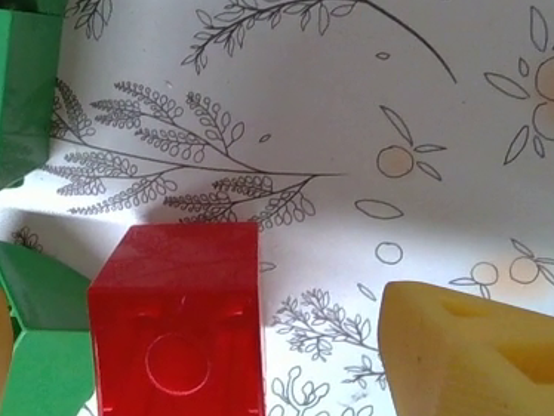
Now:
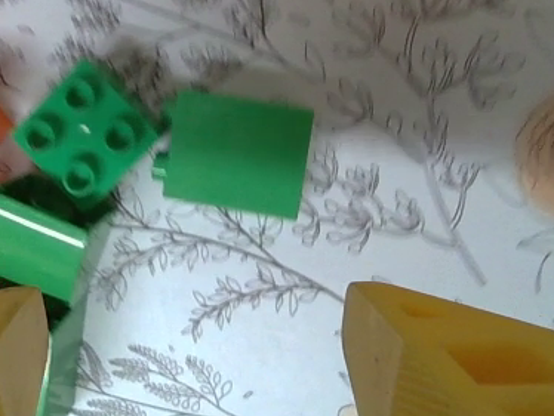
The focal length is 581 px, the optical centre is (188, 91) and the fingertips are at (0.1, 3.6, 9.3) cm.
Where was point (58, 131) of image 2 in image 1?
out of view
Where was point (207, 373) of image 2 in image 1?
[213, 114]
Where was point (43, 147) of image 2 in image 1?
out of view
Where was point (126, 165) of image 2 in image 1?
out of view
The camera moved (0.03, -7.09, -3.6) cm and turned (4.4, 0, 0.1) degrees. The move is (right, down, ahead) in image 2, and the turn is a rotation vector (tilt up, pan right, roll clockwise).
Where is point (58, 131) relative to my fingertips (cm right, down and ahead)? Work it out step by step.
Same point in image 1: out of view, so can't triangulate
Depth: about 16.3 cm
Right of the camera = (x - centre x) * depth / focal length = (58 - 188) * 16.3 / 581 = -3.6 cm
Down from the camera = (y - centre y) * depth / focal length = (131 - 91) * 16.3 / 581 = 1.1 cm
Offset = (right, down, depth) - fingertips = (-3.6, 1.1, 16.3) - (0.1, 3.6, 9.3) = (-3.7, -2.5, 7.0) cm
Between the fingers? no
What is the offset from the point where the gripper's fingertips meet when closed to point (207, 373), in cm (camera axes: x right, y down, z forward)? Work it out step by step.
Same point in image 1: (213, 114)
Lens distortion: small
With the camera's turn undone = (213, 114) rotated by (-4.4, 0, -0.1) degrees = (213, 159)
Shift in y = 159 - 373 = -214 px
Pixels from centre = 159 - 91 = 68 px
Depth = (focal length * move down - pixels from centre * move ahead) / shift = (581 * (-7.09) - 68 * (-3.6)) / (-214) = (-4119.29 - (-244.8)) / (-214) = -3874.49 / (-214) = 18.1 cm
Right of the camera = (x - centre x) * depth / focal length = (207 - 188) * 18.1 / 581 = 0.6 cm
Down from the camera = (y - centre y) * depth / focal length = (373 - 91) * 18.1 / 581 = 8.8 cm
Offset = (right, down, depth) - fingertips = (0.6, 8.8, 18.1) - (0.1, 3.6, 9.3) = (0.5, 5.2, 8.8) cm
Between the fingers? no
